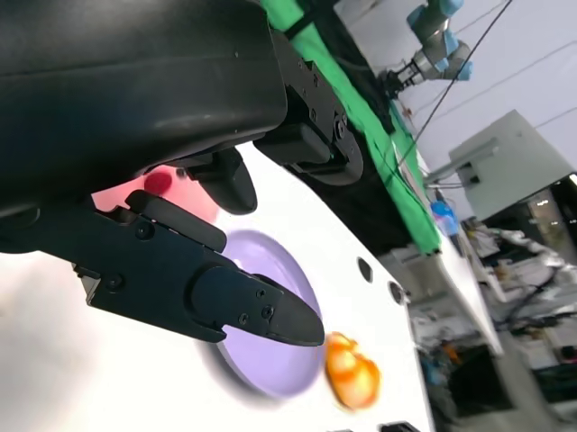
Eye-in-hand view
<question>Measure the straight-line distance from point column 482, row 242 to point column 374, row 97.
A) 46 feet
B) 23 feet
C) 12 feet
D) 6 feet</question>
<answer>D</answer>
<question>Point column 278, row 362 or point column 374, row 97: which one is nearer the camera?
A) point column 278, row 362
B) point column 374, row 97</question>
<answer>A</answer>
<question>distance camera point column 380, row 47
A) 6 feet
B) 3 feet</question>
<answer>A</answer>
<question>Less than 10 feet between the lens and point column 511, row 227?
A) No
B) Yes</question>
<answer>B</answer>
